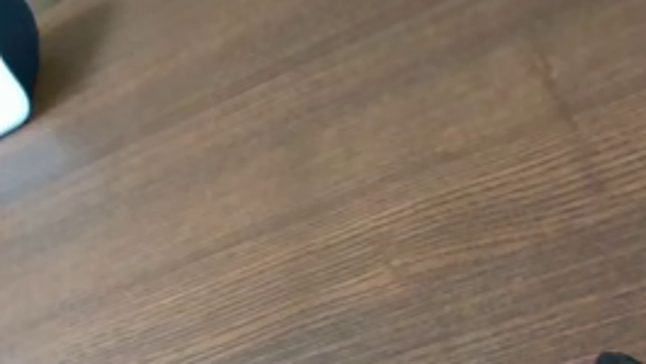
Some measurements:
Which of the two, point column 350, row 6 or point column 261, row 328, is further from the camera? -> point column 350, row 6
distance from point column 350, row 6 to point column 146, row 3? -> 180 mm
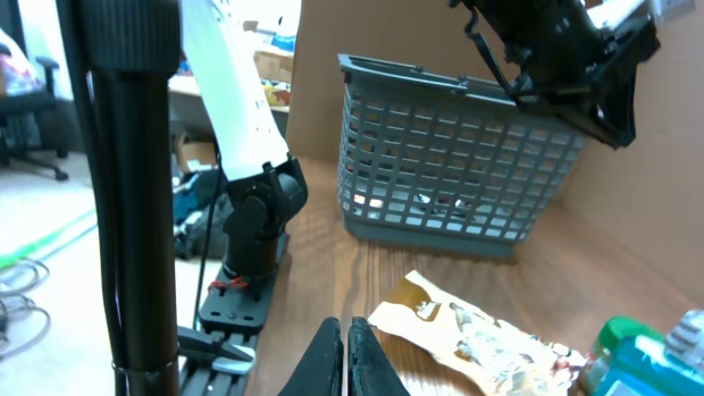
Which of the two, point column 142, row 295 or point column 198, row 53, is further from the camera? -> point column 198, row 53
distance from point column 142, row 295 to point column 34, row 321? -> 1479 mm
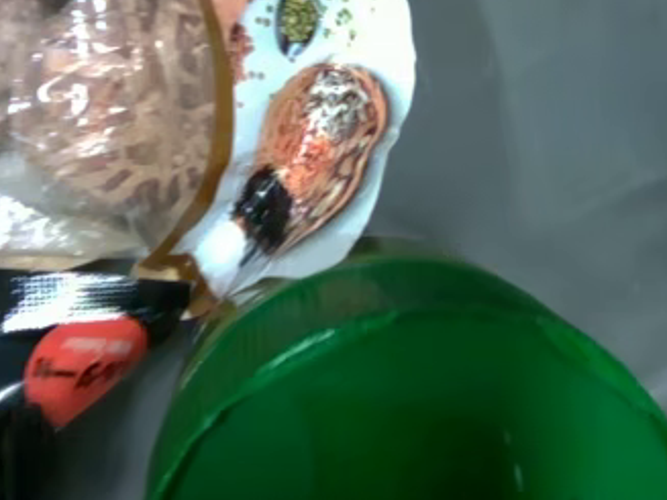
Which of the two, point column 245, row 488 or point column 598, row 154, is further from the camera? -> point column 598, row 154
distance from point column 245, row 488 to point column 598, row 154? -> 125 mm
